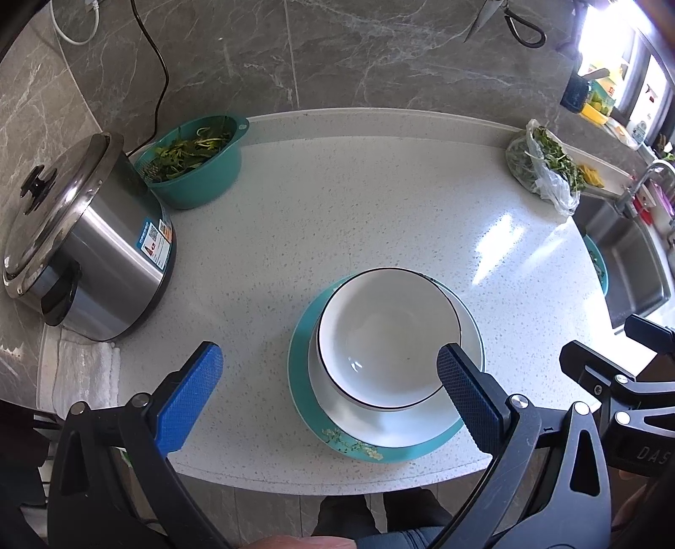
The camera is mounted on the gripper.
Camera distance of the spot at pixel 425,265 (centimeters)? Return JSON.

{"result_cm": 30.7}

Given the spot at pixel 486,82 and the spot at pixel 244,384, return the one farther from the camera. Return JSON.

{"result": "spot at pixel 486,82"}

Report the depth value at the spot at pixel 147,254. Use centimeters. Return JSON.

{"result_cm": 24.6}

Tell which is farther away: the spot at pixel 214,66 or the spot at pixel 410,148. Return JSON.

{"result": "spot at pixel 410,148"}

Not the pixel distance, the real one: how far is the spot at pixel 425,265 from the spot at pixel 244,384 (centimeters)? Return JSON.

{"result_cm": 25.1}

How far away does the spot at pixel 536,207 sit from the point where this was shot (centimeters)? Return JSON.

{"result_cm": 35.4}

